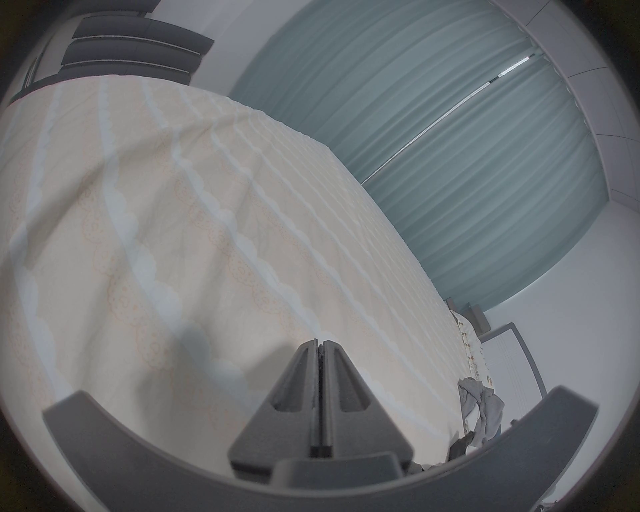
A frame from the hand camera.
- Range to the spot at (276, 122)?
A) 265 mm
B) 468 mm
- B
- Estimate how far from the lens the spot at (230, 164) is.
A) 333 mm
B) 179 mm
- B
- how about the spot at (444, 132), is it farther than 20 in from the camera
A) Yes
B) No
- A
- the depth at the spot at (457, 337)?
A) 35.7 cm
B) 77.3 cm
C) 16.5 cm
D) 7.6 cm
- B
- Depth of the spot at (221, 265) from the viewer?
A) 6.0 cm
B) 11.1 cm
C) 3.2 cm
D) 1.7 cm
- B
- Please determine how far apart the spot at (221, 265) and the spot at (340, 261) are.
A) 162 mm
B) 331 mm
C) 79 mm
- A
